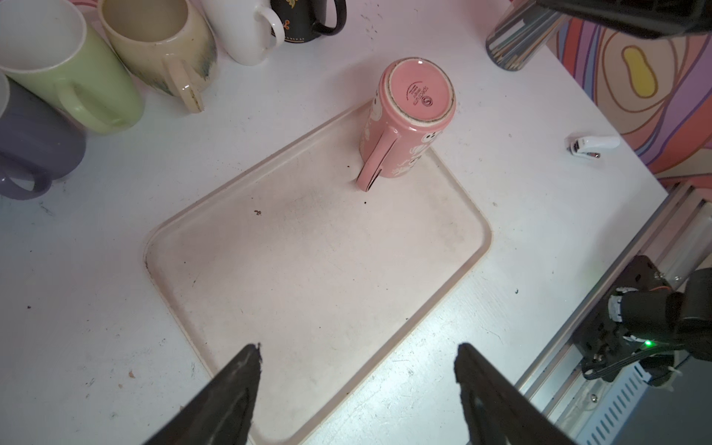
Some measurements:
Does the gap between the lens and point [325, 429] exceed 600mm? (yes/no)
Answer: No.
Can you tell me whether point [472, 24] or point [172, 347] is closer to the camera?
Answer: Point [172, 347].
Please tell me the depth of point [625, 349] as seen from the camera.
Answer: Around 339mm.
